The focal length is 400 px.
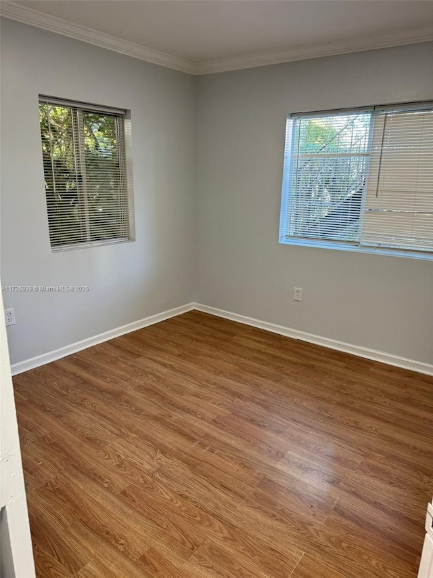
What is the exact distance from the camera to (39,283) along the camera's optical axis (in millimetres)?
2980

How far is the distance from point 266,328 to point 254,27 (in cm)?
247

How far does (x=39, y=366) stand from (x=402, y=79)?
11.1 feet

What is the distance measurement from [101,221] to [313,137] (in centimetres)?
194

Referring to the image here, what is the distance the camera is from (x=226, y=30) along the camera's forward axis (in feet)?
9.13

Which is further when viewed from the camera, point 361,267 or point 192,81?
point 192,81

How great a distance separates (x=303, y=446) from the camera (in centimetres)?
223

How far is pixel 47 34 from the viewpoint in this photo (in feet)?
8.86

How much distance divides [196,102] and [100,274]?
6.40ft

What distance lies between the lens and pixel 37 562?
1521 millimetres

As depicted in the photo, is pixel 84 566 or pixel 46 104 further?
pixel 46 104

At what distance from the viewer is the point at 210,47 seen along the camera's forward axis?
316 cm

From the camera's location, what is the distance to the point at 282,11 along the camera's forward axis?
242cm

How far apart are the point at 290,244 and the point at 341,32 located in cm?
161

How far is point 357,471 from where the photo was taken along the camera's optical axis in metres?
2.04

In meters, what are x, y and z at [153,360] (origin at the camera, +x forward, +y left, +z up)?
(3.20, 0.50, -0.58)

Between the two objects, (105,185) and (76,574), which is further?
(105,185)

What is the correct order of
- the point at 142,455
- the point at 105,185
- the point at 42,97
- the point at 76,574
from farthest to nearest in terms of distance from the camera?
the point at 105,185, the point at 42,97, the point at 142,455, the point at 76,574

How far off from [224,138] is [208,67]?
64cm

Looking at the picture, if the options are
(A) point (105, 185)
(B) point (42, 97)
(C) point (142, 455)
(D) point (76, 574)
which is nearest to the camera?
(D) point (76, 574)

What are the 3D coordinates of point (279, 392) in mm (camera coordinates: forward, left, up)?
(2781, -438, -725)

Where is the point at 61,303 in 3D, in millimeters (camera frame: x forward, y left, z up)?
(3152, 1233, -113)

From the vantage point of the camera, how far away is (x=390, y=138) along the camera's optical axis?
2.95 m
